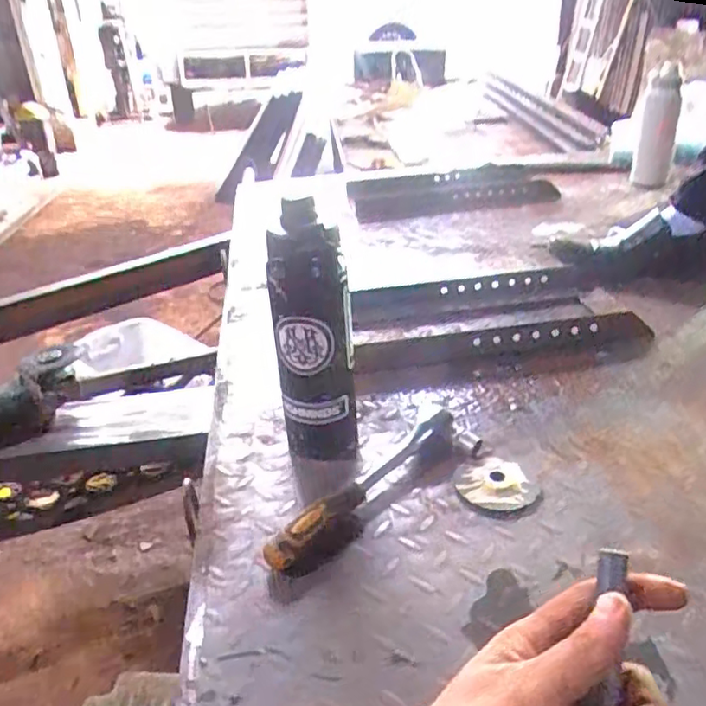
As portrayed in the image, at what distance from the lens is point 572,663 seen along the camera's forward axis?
27.6cm

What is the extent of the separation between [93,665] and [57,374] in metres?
1.151

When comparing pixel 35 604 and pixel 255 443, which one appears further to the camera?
pixel 35 604

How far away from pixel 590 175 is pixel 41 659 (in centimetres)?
189.2

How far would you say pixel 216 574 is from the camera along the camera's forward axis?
20.72 inches

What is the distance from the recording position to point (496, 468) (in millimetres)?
622

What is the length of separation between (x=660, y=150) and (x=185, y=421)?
1289 millimetres

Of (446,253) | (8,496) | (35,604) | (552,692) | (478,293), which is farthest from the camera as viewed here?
(35,604)

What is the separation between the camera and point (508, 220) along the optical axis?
4.349 feet

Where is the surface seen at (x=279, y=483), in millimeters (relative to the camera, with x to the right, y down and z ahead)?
(-74, 129, 623)

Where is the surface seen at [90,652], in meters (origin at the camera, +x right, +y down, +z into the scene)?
(-0.697, 0.796, 1.663)

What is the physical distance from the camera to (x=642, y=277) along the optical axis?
0.999 metres

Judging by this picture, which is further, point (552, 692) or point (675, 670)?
point (675, 670)

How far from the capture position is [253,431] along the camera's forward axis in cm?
70.4

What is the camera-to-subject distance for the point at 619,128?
163.1 cm

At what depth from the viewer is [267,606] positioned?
0.495m

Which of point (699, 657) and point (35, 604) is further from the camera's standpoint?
point (35, 604)

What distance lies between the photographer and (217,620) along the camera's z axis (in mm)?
487

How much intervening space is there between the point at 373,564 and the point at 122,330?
1.490 m

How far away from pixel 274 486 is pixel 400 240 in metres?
0.744

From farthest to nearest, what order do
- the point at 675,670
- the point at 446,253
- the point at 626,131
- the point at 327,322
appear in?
the point at 626,131
the point at 446,253
the point at 327,322
the point at 675,670

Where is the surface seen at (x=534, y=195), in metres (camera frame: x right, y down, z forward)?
(0.424, -0.369, 1.466)

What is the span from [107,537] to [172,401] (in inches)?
51.89
